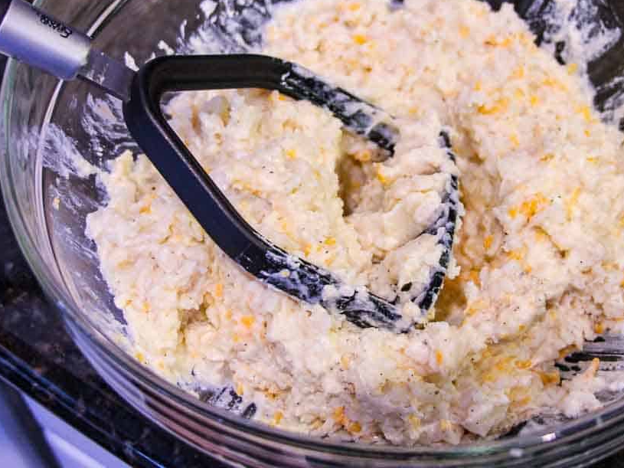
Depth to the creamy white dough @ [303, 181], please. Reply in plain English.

In this image, the depth of the creamy white dough @ [303, 181] is roughly 44.7 cm.

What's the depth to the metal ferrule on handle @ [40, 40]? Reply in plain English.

The depth of the metal ferrule on handle @ [40, 40] is 40.6 cm.

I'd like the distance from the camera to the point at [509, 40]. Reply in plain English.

The point at [509, 40] has a depth from the camera of 49.5 cm.

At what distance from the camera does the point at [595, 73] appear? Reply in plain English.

In camera coordinates, the point at [595, 73] has a depth of 50.3 cm.

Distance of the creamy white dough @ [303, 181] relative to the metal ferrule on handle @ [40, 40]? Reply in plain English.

From the metal ferrule on handle @ [40, 40] to the creamy white dough @ [303, 181] it is 9.5 cm.

